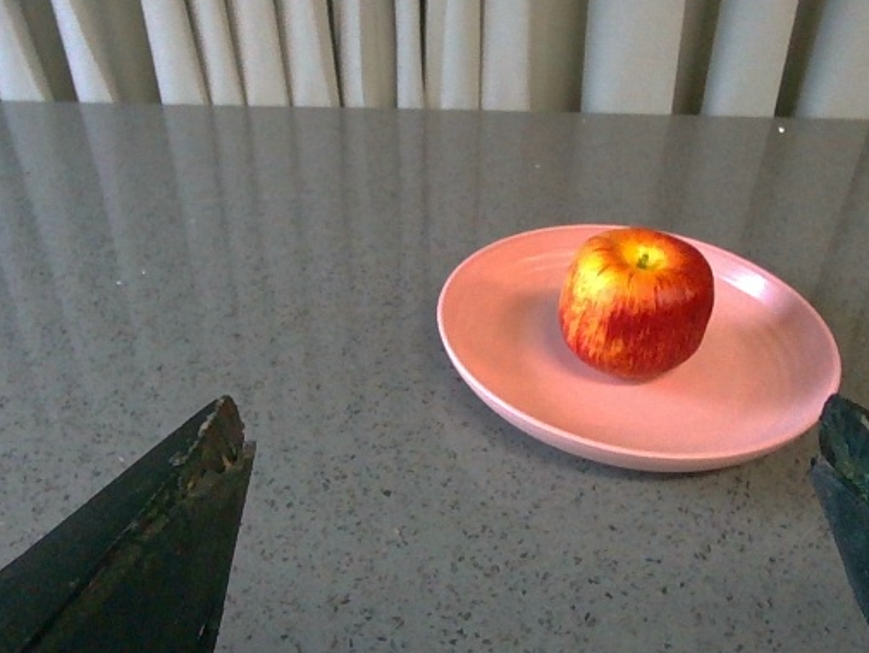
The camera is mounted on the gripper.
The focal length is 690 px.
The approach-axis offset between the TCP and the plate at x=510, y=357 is 205 mm.
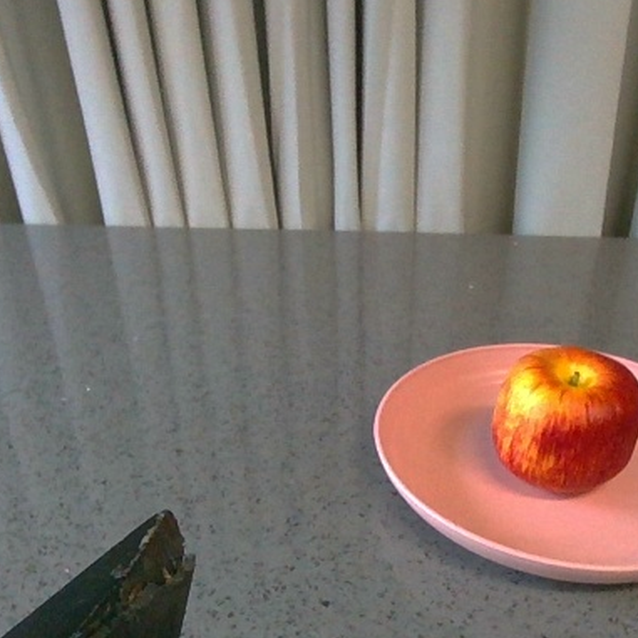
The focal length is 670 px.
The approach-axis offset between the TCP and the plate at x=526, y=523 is 165 mm.
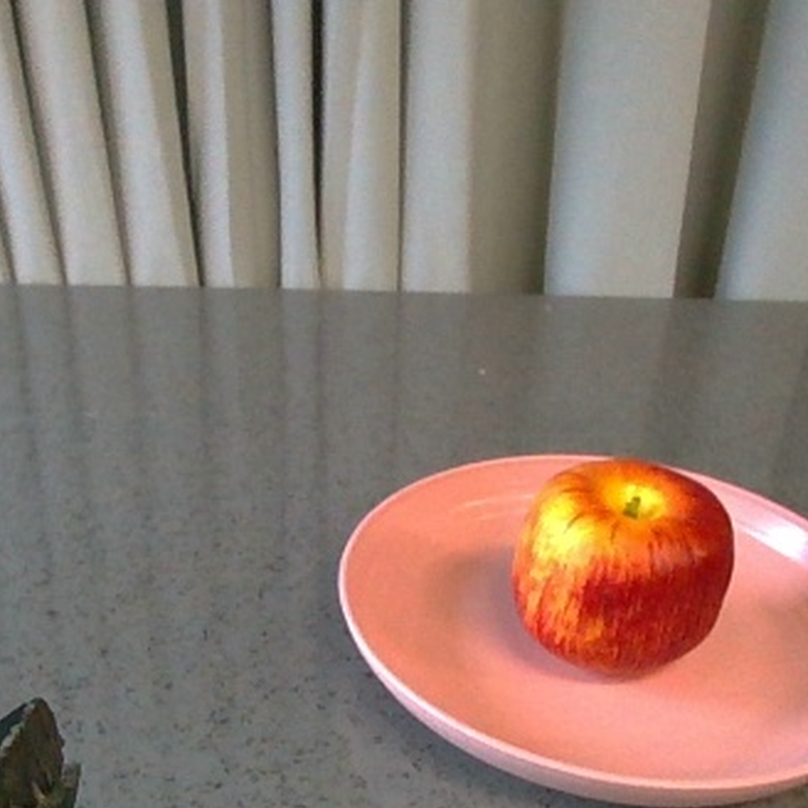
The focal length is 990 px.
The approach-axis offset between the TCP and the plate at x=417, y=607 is 224 mm.
